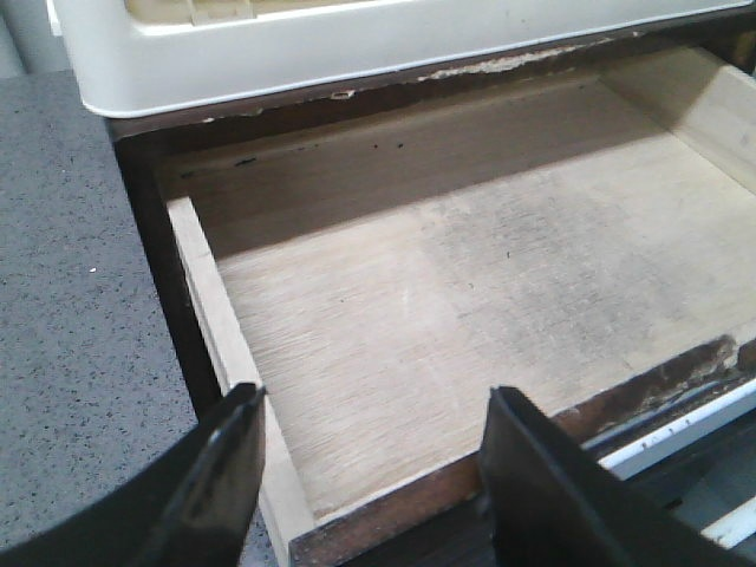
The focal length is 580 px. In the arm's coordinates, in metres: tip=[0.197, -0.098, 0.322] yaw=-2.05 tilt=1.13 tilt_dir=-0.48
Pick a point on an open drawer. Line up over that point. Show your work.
Open drawer: pixel (473, 307)
Spot straight below the gripper: (372, 484)
Gap right in the picture ≈ 0.047 m
Gap up in the picture ≈ 0.113 m
Picture right, in the arm's axes = (cos(yaw), sin(yaw)) = (cos(-2.05), sin(-2.05)) = (-0.461, -0.887)
Picture up, in the arm's axes = (-sin(yaw), cos(yaw)) = (0.887, -0.461)
Move = gap right × picture right + gap up × picture up = 0.047 × (-0.461, -0.887) + 0.113 × (0.887, -0.461) = (0.079, -0.094) m
New position = tip + move = (0.197, -0.098) + (0.079, -0.094) = (0.276, -0.192) m
Distance to move = √(0.079² + (-0.094)²) = 0.123 m
Lined up to begin with (within 0.02 m)? 0.123 ≥ 0.02, so no
